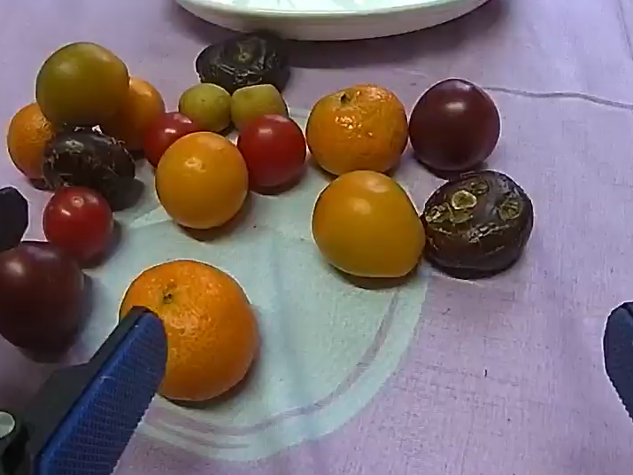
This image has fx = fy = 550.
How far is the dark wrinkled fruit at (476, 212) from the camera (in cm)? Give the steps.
Physical size ~ 4.0 cm
Opposite edges: (474, 172), (481, 276)
Size in the image = sqrt((481 - 474)**2 + (276 - 172)**2) = 104 px
Distance from the camera = focal length * physical size / size in the image = 550 * 4.0 / 104 = 21.2 cm
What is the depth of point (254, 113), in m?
0.239
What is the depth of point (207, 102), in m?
0.243
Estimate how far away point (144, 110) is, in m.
0.228
